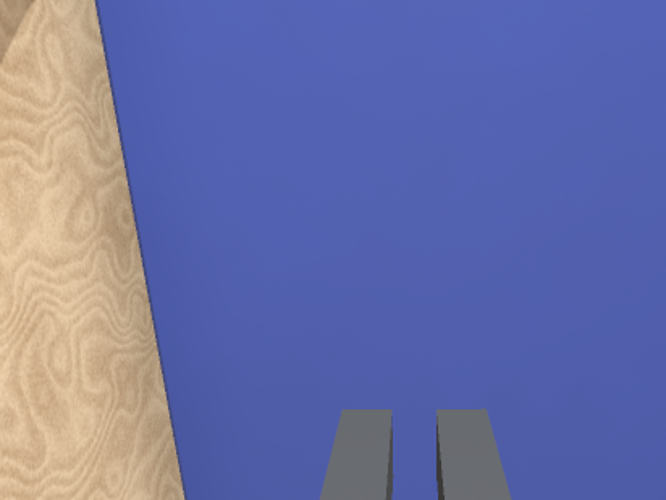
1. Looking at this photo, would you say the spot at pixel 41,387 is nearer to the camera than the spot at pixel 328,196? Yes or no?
yes
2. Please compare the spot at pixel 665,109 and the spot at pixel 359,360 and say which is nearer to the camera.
the spot at pixel 665,109
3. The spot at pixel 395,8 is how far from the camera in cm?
~19.9 cm
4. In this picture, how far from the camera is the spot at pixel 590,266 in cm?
~21.0 cm
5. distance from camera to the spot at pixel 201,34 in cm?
~20.8 cm
